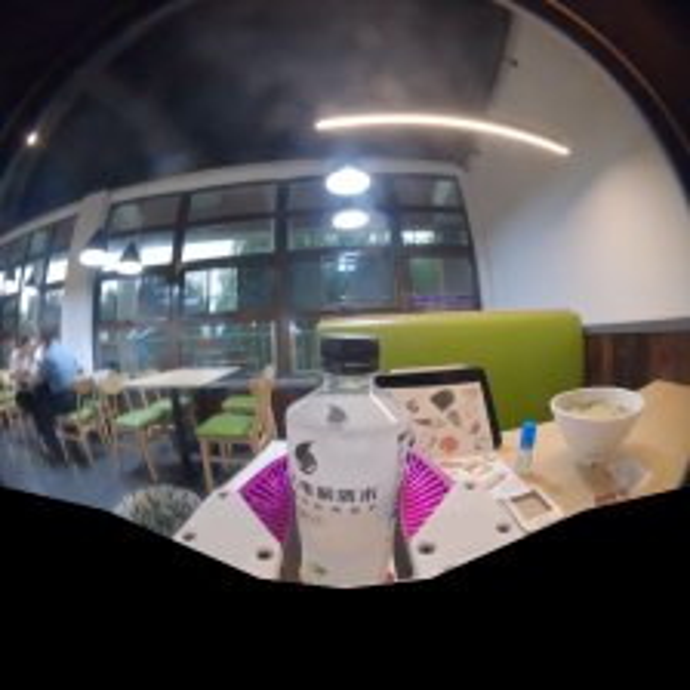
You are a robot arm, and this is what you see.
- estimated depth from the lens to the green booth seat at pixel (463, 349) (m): 1.1
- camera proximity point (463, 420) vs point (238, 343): point (463, 420)
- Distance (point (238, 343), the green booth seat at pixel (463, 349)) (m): 2.4
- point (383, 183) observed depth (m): 2.8
